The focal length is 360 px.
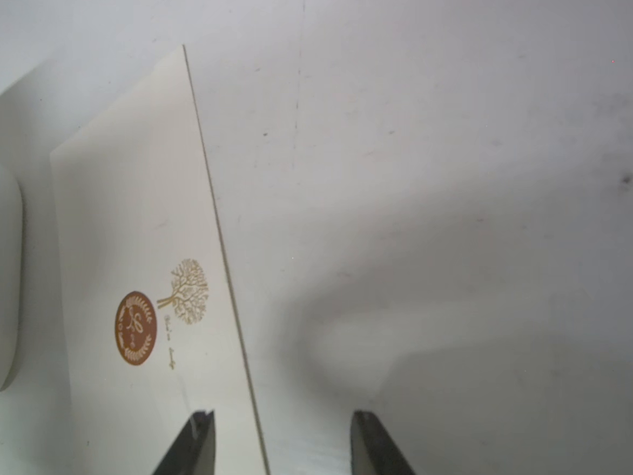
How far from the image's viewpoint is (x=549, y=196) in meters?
0.096

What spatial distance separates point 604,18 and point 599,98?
0.019m

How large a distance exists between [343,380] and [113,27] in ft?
0.670

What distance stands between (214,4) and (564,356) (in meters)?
0.168

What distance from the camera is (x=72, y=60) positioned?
20.2 centimetres

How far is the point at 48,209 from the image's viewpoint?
0.198 meters

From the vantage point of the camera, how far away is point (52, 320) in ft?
0.613

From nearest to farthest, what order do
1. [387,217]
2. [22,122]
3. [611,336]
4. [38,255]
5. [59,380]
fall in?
1. [611,336]
2. [387,217]
3. [59,380]
4. [38,255]
5. [22,122]

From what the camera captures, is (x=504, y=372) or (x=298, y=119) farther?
(x=298, y=119)

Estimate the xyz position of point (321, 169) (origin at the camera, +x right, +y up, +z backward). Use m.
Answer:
(0.001, 0.021, -0.123)

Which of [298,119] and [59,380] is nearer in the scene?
[298,119]

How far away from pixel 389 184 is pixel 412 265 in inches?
0.92

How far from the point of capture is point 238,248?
0.135 meters

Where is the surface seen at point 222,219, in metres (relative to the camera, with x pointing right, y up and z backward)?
(-0.038, 0.007, -0.139)

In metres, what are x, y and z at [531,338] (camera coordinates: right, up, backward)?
(0.051, -0.023, -0.096)

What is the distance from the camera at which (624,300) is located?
0.089m

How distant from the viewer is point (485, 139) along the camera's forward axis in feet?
0.338

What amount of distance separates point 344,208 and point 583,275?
0.200 ft

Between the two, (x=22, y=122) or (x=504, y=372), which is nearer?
(x=504, y=372)

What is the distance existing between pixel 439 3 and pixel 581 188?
0.205 ft

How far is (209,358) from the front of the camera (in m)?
0.137

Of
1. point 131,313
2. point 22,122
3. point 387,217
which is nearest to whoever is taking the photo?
point 387,217

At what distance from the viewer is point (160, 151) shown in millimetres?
158
